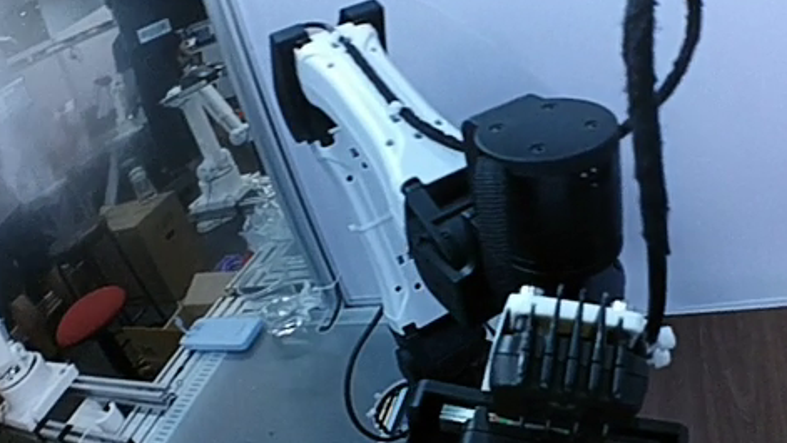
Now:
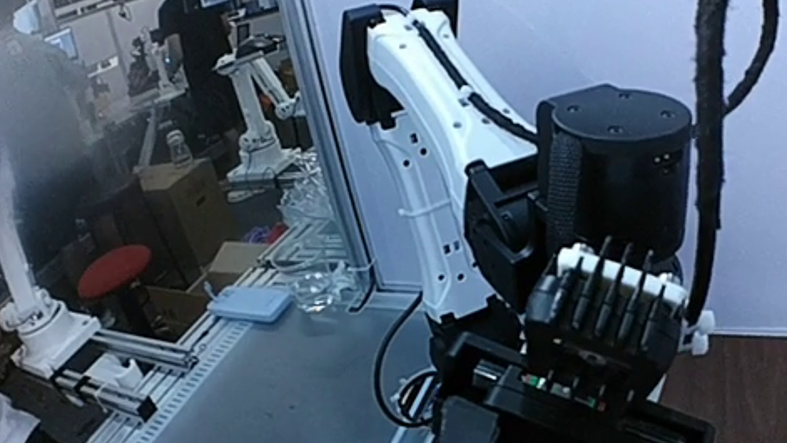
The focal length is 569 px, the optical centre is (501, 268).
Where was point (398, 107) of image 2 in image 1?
[333, 125]
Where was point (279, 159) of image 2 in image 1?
[239, 186]
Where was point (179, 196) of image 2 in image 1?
[148, 232]
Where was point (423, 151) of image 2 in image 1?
[364, 164]
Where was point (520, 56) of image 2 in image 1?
[458, 56]
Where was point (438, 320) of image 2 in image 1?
[401, 331]
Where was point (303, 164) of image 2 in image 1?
[261, 188]
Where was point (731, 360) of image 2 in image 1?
[704, 339]
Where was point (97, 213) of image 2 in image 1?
[68, 258]
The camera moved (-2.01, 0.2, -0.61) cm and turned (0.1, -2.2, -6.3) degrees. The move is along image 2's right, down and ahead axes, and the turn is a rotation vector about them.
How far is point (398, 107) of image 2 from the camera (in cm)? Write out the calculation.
Same point in image 1: (333, 125)
Lens distortion: too large to triangulate
Depth ≈ 46.2 cm
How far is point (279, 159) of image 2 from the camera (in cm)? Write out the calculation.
Same point in image 1: (239, 186)
Lens distortion: too large to triangulate
Depth ≈ 130.6 cm
